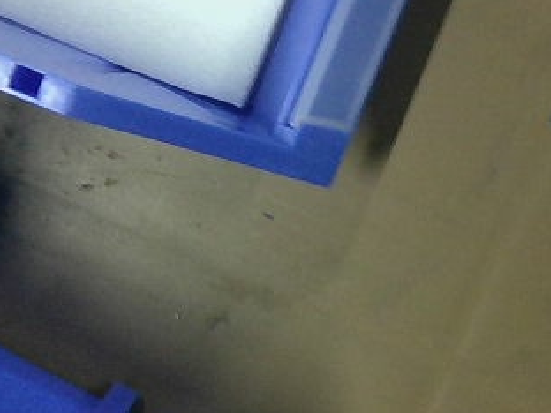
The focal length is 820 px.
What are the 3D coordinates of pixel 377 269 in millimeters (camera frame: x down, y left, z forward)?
(33, -53, 422)

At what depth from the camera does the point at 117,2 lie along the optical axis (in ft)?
1.295

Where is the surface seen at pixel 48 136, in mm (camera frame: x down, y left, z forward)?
(-35, 113, 426)

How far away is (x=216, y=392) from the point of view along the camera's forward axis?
0.438m

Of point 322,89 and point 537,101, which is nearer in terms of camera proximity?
point 322,89

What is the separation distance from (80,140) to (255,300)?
0.120m

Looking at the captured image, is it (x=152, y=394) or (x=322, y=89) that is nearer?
(x=322, y=89)

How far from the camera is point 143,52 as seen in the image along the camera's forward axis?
396mm

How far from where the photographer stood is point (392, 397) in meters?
0.431

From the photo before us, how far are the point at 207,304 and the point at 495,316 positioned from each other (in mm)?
151

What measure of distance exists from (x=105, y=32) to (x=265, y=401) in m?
0.204

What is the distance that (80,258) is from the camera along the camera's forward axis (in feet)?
1.425

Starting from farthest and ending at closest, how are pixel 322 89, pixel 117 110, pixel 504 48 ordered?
1. pixel 504 48
2. pixel 322 89
3. pixel 117 110

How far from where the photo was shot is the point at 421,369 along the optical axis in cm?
42.8

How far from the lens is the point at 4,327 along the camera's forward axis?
44.3cm

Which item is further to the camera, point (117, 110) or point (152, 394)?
point (152, 394)

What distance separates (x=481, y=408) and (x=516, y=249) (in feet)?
0.289

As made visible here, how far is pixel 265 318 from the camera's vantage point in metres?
0.431

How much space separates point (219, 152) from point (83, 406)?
6.56 inches

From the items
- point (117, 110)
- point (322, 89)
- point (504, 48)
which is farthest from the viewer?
point (504, 48)

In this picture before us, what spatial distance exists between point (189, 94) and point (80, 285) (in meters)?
0.118

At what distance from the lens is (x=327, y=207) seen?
420mm

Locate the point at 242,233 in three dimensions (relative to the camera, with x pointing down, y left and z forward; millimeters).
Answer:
(14, 16, 425)
